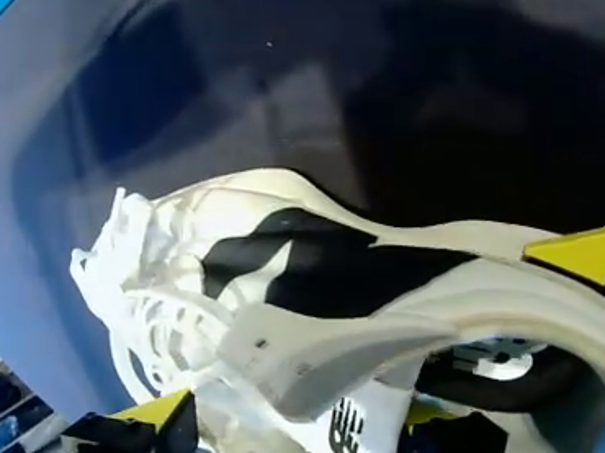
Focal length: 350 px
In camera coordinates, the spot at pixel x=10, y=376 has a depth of ninety-two inches.
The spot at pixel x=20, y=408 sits seventy-two inches from the camera.
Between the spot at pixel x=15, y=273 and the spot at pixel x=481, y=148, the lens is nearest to the spot at pixel x=481, y=148.
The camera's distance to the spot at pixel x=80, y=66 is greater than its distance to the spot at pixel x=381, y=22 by three inches.
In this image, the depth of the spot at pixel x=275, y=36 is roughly six inches.
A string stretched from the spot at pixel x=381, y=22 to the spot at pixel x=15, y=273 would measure twenty inches.
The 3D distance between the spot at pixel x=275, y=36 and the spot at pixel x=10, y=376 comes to one hundred fifty-seven inches.
